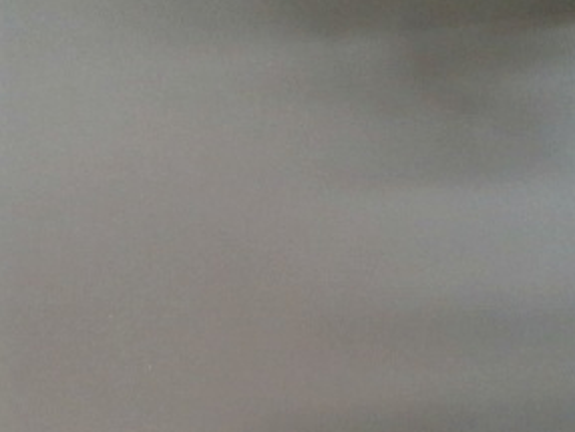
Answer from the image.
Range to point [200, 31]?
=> 53.2 centimetres
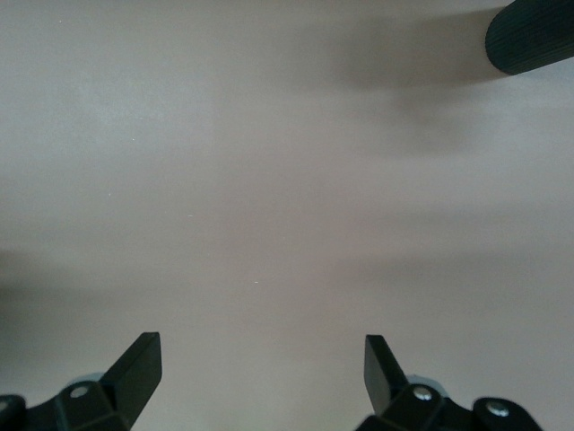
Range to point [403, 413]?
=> 9.7 centimetres
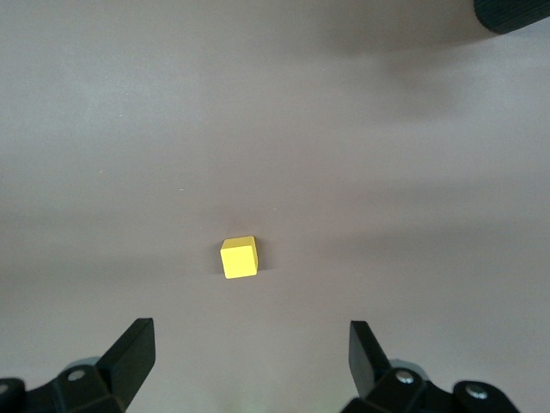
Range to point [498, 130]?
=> 50.8 centimetres
